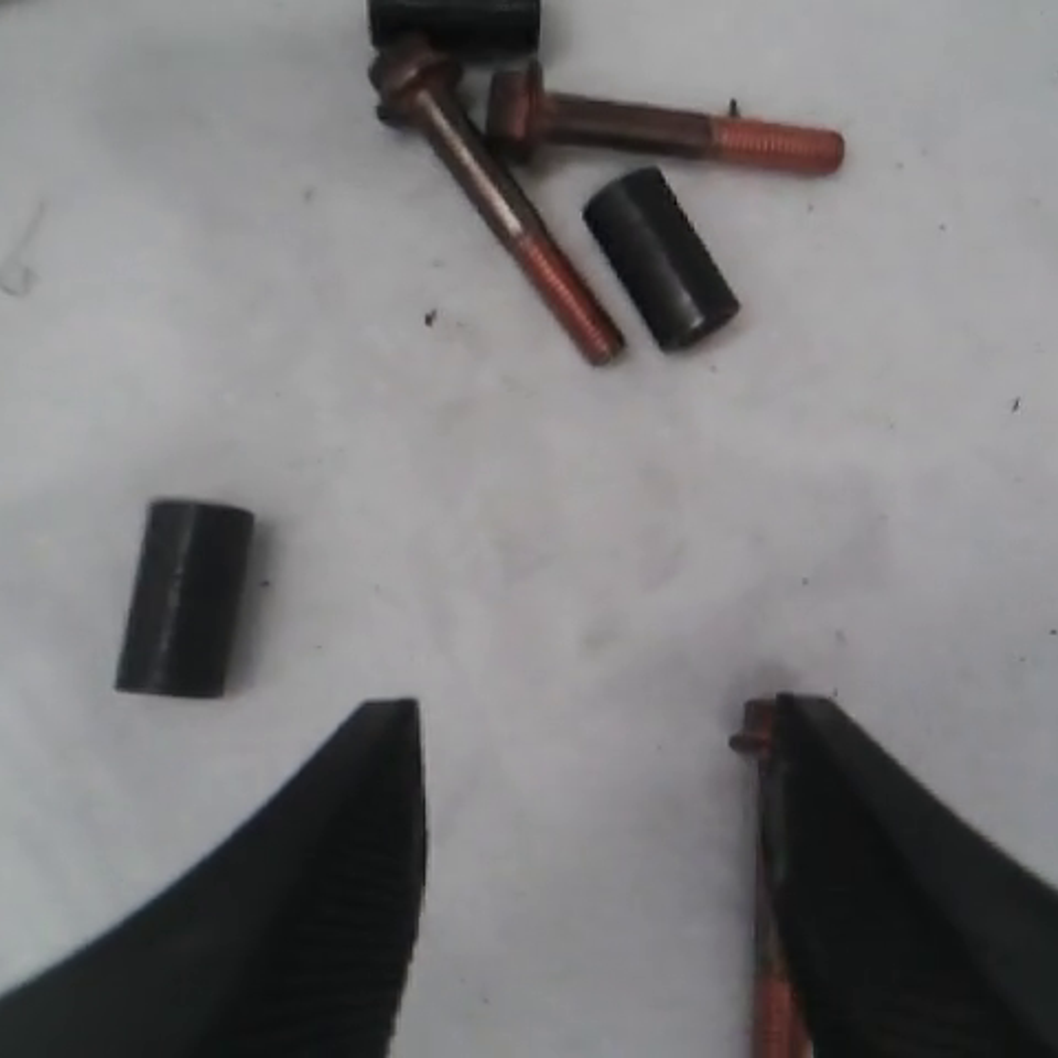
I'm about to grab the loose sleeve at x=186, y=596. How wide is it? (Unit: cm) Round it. 2 cm
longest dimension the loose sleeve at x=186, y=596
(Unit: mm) 33 mm
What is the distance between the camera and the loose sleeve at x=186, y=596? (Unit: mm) 188 mm
